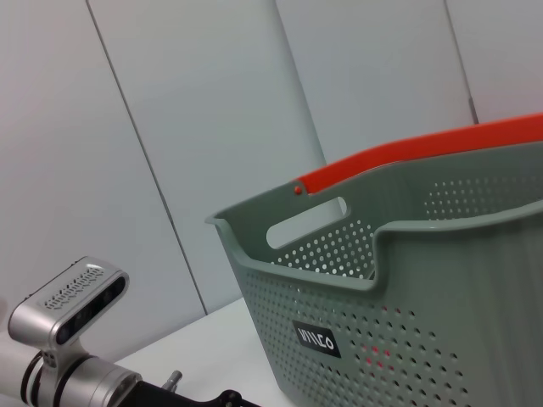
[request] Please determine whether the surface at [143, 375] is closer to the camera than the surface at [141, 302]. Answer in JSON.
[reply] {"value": true}
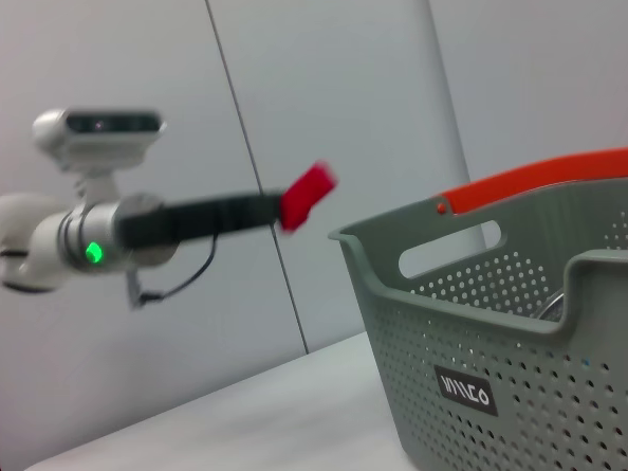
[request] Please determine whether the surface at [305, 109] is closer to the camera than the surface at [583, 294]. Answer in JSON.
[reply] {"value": false}
